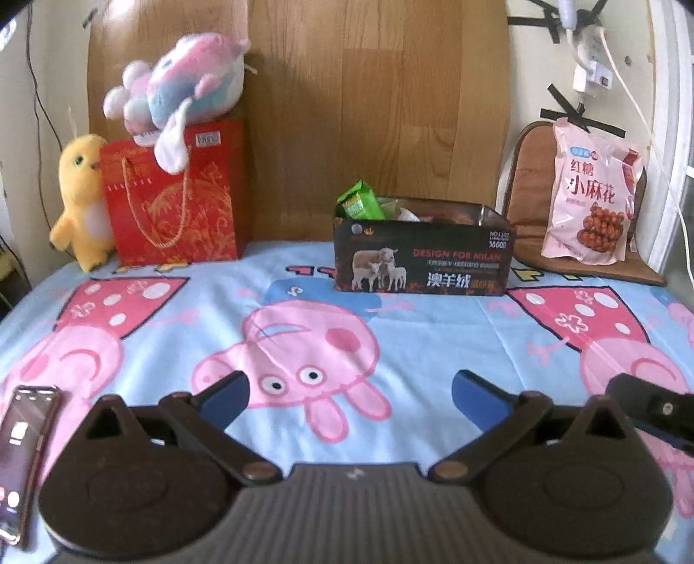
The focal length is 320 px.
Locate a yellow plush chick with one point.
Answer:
(83,195)

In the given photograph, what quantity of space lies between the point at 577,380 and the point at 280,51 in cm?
55.3

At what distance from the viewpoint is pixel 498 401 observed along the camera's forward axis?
0.101 m

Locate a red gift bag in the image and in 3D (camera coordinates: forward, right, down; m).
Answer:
(174, 195), at (0.367, -0.241, -0.137)

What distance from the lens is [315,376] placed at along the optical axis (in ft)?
0.804

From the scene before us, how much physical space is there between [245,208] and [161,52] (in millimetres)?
324

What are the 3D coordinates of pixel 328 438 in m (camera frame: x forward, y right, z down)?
(0.197, -0.017, 0.091)

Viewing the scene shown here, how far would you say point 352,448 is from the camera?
191 mm

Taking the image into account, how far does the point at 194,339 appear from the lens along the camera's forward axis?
0.904 ft

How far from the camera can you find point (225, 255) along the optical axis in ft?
1.398

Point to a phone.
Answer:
(22, 456)

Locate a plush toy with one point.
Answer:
[182,87]

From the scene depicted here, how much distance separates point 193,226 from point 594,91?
692 mm

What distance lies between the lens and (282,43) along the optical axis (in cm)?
36.1

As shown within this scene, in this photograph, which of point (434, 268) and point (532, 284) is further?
point (532, 284)

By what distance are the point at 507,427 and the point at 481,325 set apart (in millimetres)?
249

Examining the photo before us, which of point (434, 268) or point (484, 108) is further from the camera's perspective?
point (484, 108)

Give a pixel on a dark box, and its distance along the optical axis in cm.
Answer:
[419,260], 33.6 cm

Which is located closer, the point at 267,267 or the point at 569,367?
the point at 569,367

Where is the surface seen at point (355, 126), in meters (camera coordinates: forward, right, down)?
(0.436, 0.001, -0.256)

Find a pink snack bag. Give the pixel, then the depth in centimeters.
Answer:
[592, 191], 38.6 centimeters

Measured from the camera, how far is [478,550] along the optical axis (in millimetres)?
36

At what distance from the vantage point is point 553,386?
230 millimetres
